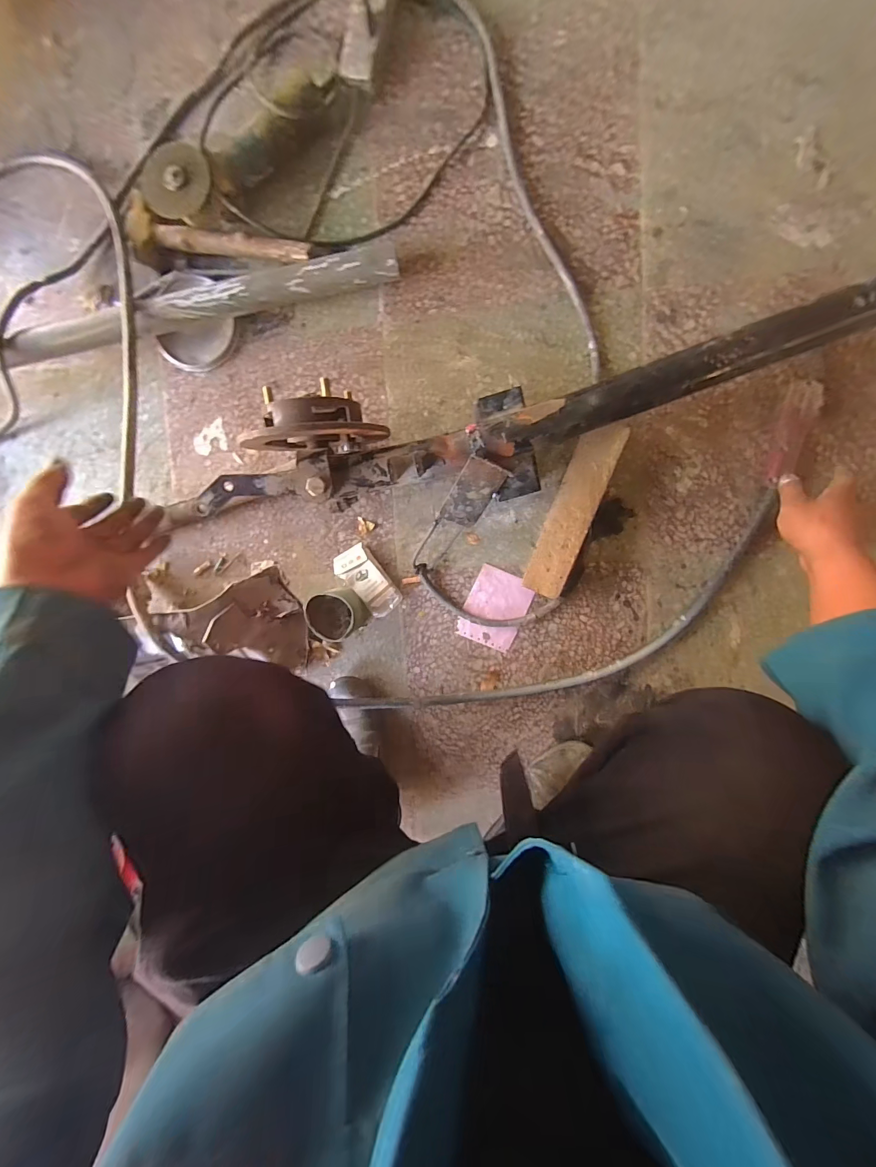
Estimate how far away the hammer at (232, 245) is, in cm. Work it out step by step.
Edges: (128, 204), (310, 258)
Physical size across the view: about 30.9 cm
Size in pixels = sqrt((310 - 128)^2 + (258 - 204)^2) = 190 px
Focal length: about 400 px
Distance = focal length * physical size / size in pixels = 400 * 30.9 / 190 = 65.1 cm
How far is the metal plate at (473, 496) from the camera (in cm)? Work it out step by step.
Edges: (491, 461), (456, 525)
Physical size across the view: about 10.4 cm
Size in pixels = sqrt((491 - 456)^2 + (525 - 461)^2) = 73 px
Distance = focal length * physical size / size in pixels = 400 * 10.4 / 73 = 57.0 cm
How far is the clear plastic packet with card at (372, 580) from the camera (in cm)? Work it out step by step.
Edges: (343, 551), (389, 612)
Physical size across the view: about 13.0 cm
Size in pixels = sqrt((389 - 343)^2 + (612 - 551)^2) = 76 px
Distance = focal length * physical size / size in pixels = 400 * 13.0 / 76 = 68.4 cm
